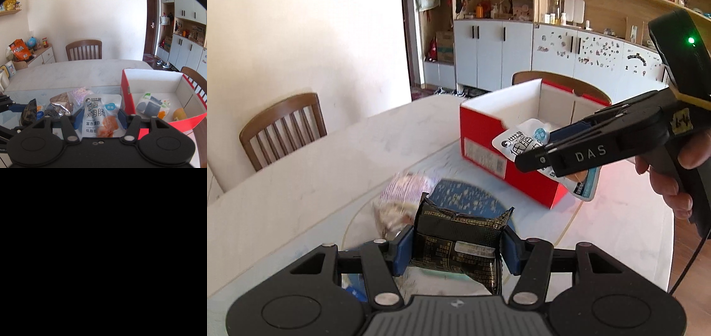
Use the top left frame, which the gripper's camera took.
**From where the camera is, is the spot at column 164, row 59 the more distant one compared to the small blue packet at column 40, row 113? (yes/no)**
Yes

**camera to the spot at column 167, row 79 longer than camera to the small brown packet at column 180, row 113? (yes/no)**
Yes

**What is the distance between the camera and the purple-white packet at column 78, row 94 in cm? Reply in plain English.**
32.8 centimetres or so.

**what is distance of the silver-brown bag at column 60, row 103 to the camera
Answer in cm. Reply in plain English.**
Roughly 27.9 centimetres.

